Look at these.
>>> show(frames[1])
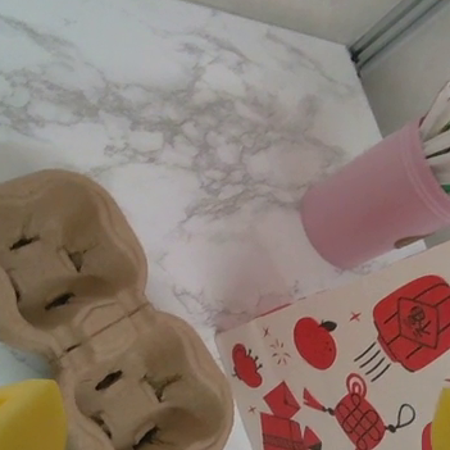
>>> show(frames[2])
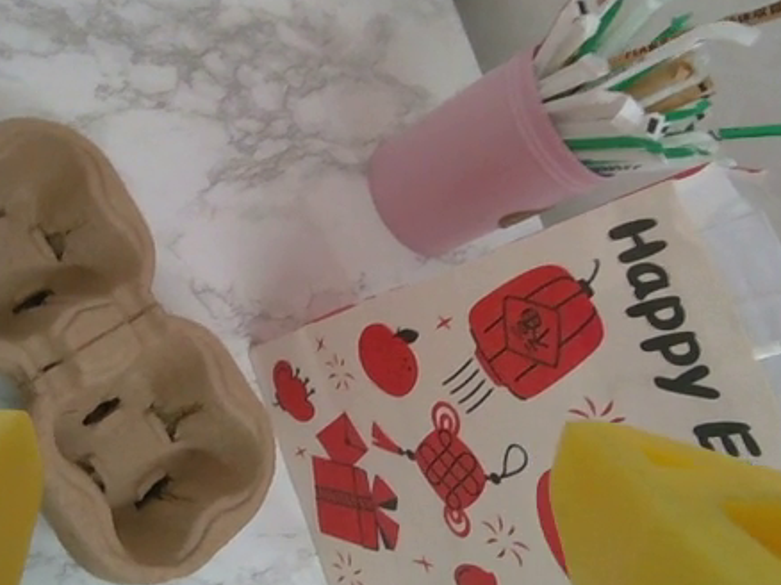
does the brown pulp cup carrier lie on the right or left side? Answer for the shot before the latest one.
Left
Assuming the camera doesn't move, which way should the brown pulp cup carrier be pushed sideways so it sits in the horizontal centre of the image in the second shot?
Right
